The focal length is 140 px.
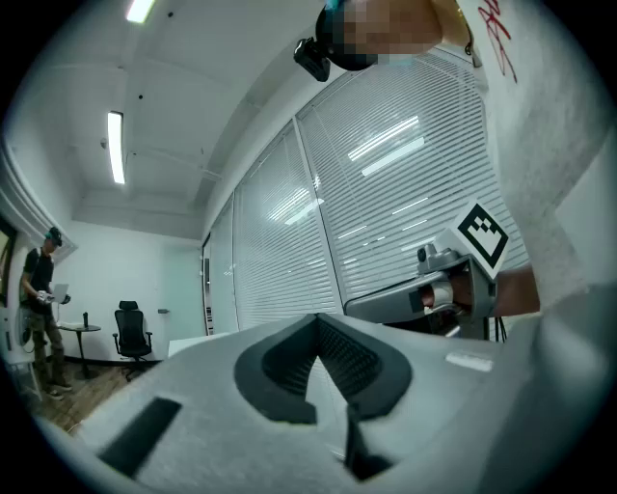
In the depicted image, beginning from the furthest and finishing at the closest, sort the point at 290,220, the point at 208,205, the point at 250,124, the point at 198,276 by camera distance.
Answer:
the point at 198,276, the point at 208,205, the point at 250,124, the point at 290,220

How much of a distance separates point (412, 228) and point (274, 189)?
2.803 feet

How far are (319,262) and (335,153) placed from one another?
56.5 centimetres

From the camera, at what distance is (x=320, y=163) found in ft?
2.41

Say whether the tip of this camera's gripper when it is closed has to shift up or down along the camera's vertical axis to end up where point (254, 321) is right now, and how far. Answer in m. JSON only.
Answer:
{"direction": "down", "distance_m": 0.568}

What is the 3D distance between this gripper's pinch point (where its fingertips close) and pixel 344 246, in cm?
54.8

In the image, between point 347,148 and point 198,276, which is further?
point 198,276

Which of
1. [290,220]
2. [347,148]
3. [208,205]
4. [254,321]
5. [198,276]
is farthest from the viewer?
[198,276]

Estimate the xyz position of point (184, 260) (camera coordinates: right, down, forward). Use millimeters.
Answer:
(-2723, 372, 2451)

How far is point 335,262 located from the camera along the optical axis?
0.66 meters

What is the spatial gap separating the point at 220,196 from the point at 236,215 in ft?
2.33

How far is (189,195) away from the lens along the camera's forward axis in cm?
278.2

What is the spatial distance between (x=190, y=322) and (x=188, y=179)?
2917 mm

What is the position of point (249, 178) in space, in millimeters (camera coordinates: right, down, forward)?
(-593, -588, 1200)

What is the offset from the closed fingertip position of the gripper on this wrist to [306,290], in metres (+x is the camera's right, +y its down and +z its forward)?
(-0.050, 0.197, 0.630)

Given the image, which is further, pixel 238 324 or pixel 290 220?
pixel 238 324

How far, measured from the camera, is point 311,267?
2.383ft

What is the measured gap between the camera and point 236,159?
1.45 meters

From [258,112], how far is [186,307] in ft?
11.40

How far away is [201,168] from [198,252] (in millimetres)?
1776

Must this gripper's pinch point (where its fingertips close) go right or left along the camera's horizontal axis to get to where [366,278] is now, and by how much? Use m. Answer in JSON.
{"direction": "right", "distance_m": 0.212}

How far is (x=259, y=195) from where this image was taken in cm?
105.6

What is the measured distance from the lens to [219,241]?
1540mm

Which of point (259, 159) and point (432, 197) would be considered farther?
point (259, 159)

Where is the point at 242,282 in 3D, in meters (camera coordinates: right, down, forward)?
(-0.612, 0.333, 1.145)

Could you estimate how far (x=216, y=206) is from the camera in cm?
174.1

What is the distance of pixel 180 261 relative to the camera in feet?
7.81
